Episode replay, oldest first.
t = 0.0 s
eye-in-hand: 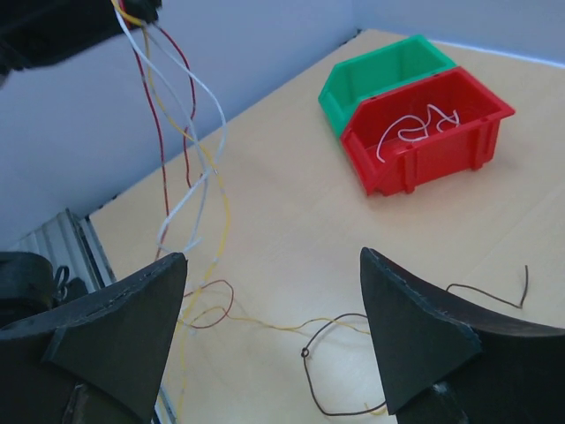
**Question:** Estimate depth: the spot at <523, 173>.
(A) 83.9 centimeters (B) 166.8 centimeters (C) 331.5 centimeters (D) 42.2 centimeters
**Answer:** D

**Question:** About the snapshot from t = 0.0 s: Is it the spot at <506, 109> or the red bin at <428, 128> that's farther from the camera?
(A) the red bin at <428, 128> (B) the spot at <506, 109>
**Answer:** A

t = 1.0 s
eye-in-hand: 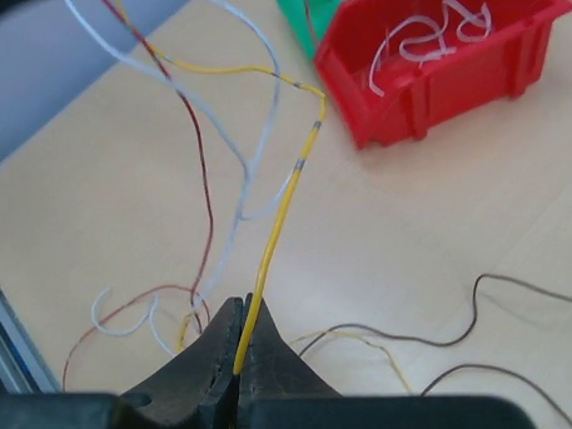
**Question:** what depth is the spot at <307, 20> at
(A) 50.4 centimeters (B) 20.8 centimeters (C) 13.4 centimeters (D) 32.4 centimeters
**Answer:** A

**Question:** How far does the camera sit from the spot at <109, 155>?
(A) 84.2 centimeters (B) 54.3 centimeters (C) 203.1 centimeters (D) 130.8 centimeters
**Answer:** B

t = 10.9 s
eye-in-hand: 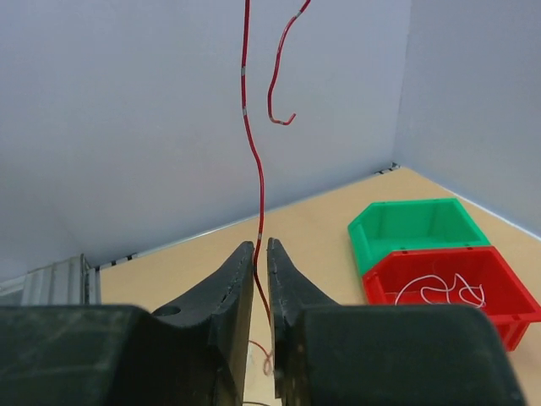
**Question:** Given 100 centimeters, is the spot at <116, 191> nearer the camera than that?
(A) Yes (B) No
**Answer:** A

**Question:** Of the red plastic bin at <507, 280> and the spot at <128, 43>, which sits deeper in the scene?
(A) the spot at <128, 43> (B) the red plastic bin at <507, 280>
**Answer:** A

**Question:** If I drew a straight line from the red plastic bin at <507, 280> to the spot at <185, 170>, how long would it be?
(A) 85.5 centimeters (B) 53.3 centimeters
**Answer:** B

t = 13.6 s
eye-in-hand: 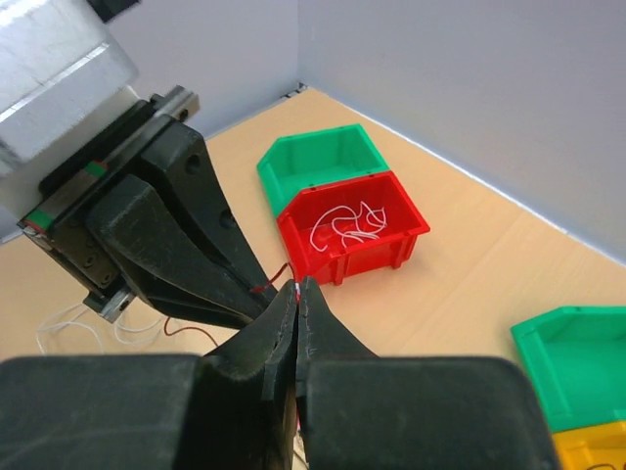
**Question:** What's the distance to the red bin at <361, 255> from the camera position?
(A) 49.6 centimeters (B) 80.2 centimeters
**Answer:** A

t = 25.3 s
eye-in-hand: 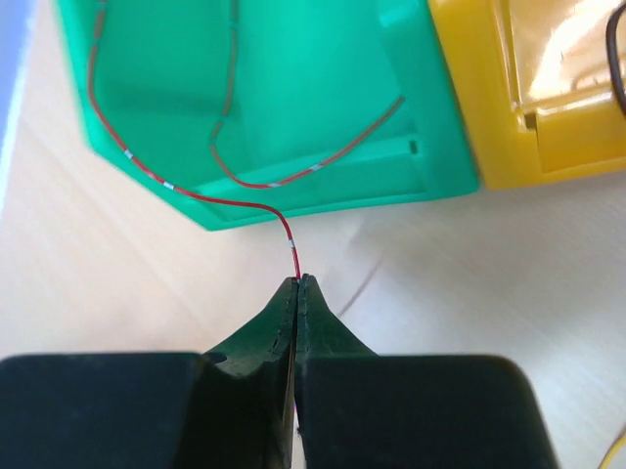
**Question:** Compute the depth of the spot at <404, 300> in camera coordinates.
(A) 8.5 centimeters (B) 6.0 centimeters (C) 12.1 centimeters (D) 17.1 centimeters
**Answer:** D

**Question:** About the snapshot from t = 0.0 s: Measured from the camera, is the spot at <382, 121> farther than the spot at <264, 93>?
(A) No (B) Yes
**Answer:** A

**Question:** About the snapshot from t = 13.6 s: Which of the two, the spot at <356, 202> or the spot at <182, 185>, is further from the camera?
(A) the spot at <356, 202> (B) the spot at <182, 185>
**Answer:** A

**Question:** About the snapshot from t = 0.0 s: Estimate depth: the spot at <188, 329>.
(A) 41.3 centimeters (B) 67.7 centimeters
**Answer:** A

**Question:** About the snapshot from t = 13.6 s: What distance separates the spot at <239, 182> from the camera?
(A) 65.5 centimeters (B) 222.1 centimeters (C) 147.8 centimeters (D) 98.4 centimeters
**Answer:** A

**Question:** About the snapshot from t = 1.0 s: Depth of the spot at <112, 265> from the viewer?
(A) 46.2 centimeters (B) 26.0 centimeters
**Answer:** A

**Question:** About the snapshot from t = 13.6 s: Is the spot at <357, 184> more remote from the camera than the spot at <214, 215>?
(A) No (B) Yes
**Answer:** B

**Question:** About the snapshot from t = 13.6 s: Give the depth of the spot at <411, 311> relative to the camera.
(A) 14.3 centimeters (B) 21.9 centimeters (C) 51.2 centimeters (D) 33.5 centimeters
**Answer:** C

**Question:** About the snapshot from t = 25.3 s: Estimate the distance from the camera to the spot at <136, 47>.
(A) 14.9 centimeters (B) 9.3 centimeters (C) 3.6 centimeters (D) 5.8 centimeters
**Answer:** A

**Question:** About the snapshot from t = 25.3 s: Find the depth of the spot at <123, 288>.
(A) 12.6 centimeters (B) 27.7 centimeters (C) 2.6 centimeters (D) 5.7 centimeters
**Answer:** B

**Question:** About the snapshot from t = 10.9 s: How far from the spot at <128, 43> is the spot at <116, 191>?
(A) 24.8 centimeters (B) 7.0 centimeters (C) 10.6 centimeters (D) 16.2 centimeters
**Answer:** A

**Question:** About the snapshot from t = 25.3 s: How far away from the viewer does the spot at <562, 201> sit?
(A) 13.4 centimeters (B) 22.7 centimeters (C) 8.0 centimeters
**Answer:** A

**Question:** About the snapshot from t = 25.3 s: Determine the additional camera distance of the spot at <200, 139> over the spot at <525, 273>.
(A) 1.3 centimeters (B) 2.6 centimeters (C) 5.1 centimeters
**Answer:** B

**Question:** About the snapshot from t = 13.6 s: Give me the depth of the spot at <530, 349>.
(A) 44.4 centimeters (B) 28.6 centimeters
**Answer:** A

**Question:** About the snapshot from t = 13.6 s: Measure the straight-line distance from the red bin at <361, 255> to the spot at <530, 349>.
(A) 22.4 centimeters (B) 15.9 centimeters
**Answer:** A

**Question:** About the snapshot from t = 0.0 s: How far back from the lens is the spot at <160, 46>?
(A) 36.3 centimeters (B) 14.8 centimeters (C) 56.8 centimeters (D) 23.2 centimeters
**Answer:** C

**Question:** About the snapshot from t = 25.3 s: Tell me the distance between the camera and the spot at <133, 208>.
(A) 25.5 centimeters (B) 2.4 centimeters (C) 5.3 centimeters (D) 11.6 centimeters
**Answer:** A

